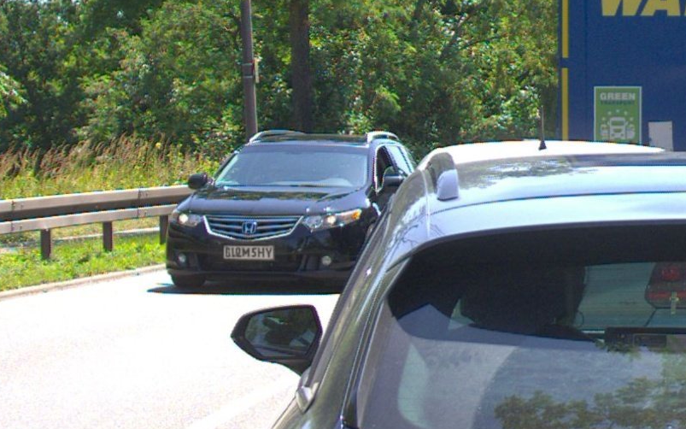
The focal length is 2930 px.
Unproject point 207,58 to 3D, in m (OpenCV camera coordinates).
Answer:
(-2.55, -2.90, 54.97)

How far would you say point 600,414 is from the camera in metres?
4.12

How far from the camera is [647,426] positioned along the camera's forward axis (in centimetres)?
411

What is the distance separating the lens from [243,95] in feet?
174

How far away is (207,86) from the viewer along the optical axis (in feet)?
184

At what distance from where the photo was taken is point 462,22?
2282 inches

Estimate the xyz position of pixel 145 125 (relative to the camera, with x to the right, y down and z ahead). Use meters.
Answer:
(-3.70, -1.66, 55.10)

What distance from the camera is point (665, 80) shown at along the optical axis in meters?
24.1

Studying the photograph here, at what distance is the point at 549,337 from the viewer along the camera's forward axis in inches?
169

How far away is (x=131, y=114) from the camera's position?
5491cm

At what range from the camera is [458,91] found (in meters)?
54.7
